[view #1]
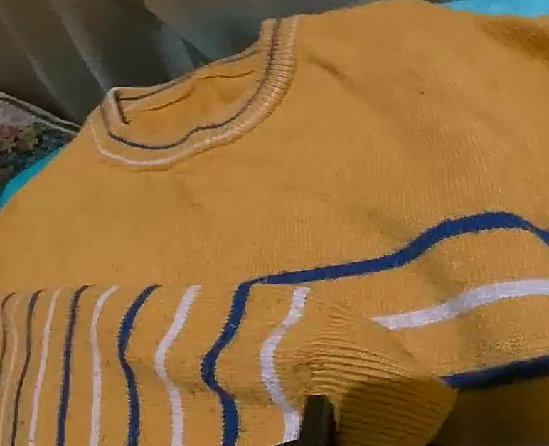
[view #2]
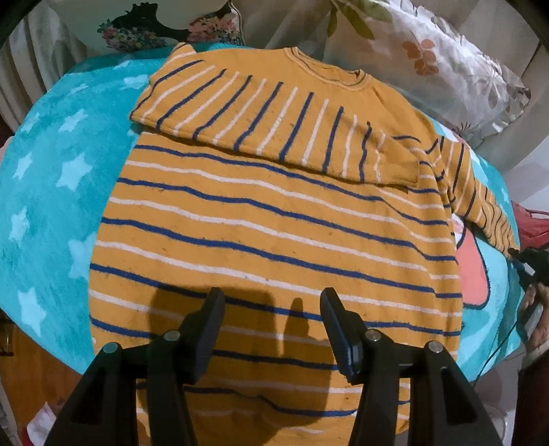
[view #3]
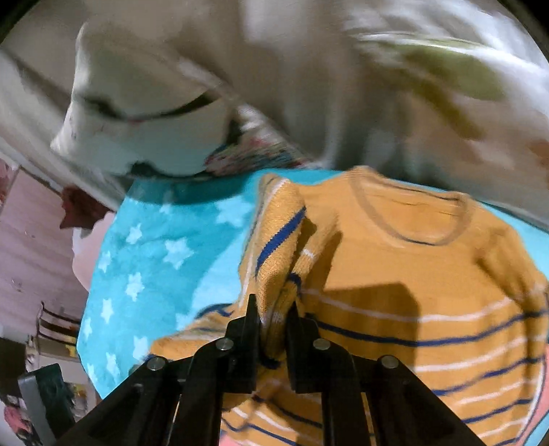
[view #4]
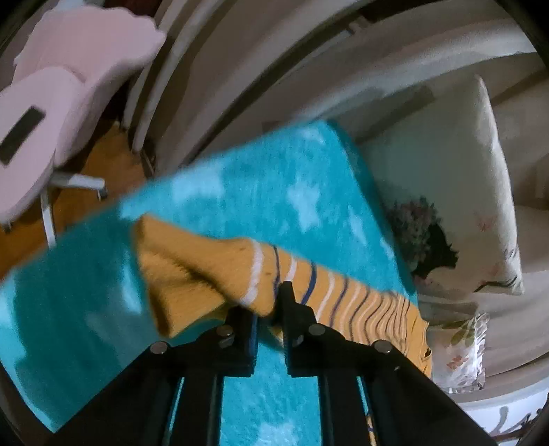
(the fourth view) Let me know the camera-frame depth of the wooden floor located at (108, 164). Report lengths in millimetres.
642 millimeters
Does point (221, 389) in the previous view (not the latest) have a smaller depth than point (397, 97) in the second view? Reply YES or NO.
YES
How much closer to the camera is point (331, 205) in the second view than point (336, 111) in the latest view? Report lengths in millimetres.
90 millimeters
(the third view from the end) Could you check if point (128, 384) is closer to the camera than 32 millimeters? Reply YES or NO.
NO
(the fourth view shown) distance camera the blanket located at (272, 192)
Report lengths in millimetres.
169 millimeters
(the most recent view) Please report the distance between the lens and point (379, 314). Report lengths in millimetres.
223 millimeters
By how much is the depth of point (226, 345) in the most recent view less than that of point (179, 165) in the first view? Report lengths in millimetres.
142 millimeters
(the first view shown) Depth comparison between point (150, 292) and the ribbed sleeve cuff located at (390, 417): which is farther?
Point (150, 292)
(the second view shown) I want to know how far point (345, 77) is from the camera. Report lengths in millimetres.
299 millimeters
